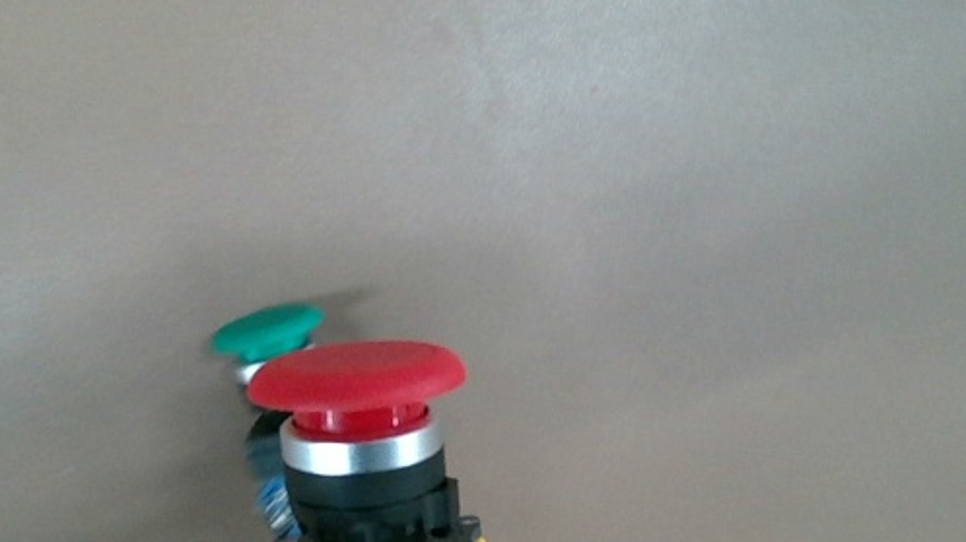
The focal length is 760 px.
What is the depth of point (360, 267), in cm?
27.6
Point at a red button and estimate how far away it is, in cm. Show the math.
Position in the image: (350, 393)
Endpoints: (256, 403), (462, 380)
Size in the image = √((462 − 256)² + (403 − 380)²) = 207 px
Actual size ≈ 3.7 cm
Distance = focal length × actual size / size in the image = 760 × 3.7 / 207 = 13.6 cm
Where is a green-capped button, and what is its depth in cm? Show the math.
Position in the image: (276, 331)
Endpoints: (219, 350), (323, 314)
Size in the image = √((323 − 219)² + (350 − 314)²) = 110 px
Actual size ≈ 3.7 cm
Distance = focal length × actual size / size in the image = 760 × 3.7 / 110 = 25.6 cm
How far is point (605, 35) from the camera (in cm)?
26.4
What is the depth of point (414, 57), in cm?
26.3
